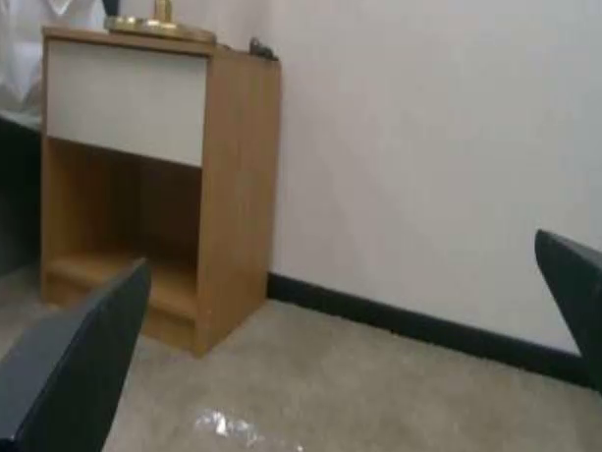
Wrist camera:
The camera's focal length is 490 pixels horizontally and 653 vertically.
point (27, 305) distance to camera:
101.7 centimetres.
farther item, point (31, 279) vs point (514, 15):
Point (31, 279).
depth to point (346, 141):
111.2 centimetres.
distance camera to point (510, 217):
100.7 centimetres.
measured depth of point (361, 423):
80.8 centimetres.
